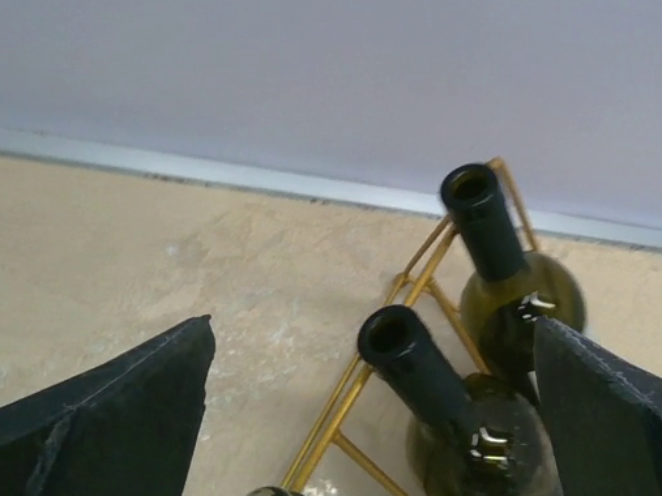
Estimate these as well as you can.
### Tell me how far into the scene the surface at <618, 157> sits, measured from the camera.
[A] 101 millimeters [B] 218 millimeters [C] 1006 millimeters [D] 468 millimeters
D

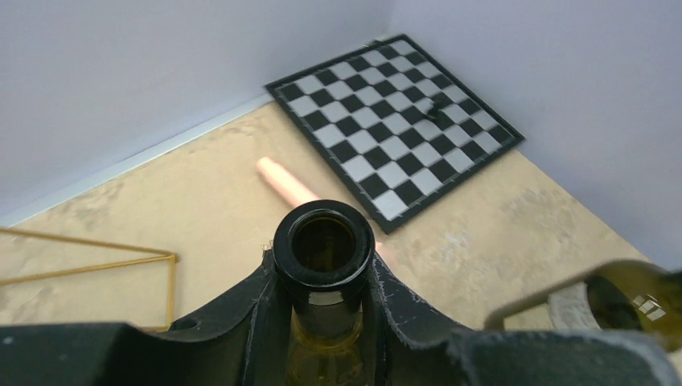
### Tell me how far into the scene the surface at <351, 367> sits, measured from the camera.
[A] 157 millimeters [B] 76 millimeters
A

